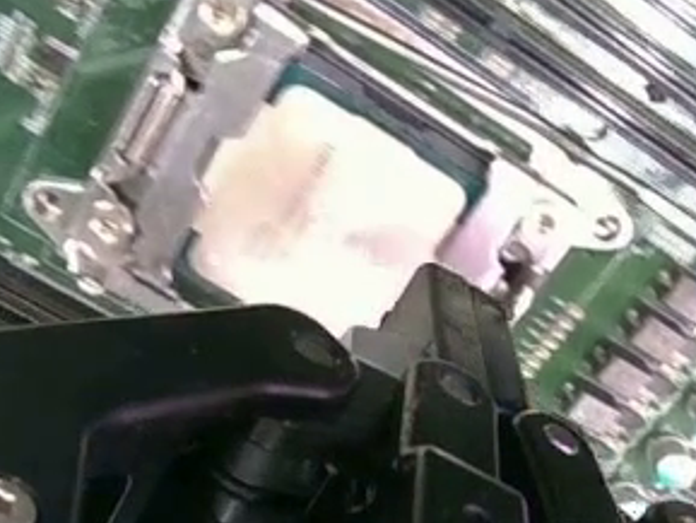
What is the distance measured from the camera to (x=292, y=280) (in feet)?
0.623

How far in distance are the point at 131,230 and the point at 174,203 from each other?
11 mm

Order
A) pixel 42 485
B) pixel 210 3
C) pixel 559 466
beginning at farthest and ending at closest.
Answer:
pixel 210 3 → pixel 559 466 → pixel 42 485

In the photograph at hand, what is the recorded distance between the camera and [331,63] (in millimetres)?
177

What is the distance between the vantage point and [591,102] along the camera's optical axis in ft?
0.589

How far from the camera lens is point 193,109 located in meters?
0.180

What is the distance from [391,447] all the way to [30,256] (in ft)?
0.397

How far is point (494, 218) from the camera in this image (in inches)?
7.20

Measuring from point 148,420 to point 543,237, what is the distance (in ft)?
0.370

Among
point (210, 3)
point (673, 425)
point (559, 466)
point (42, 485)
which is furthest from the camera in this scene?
point (673, 425)

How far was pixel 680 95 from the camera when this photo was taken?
0.178m

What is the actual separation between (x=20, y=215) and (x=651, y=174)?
0.412 feet

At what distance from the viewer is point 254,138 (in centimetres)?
18.0

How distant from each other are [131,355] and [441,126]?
0.101 m

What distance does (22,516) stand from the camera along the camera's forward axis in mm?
70

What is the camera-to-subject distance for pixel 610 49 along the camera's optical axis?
17.6cm

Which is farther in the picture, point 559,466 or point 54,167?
point 54,167

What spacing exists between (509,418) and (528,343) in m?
0.079

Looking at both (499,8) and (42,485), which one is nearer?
(42,485)

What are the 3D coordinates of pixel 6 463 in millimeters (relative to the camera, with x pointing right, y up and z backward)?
(-27, -16, -74)

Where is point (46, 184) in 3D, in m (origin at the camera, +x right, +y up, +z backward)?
(-0.060, 0.015, -0.194)

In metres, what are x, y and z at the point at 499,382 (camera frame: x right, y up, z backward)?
(0.022, -0.017, -0.134)

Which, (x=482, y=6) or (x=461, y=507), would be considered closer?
(x=461, y=507)
